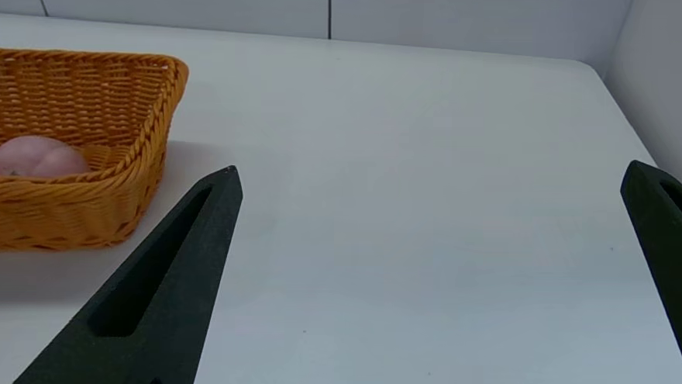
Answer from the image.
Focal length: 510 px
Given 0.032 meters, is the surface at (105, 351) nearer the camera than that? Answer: no
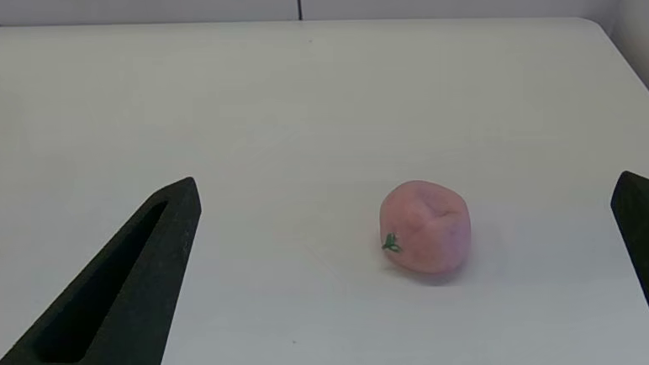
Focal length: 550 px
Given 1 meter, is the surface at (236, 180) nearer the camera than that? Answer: yes
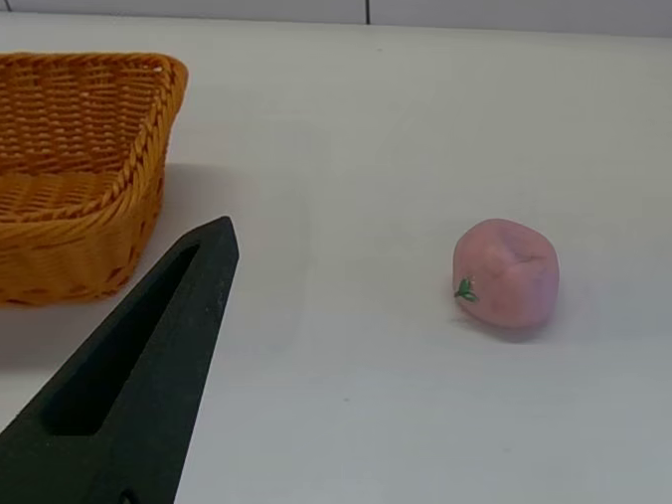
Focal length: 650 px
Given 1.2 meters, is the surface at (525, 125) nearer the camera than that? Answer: yes
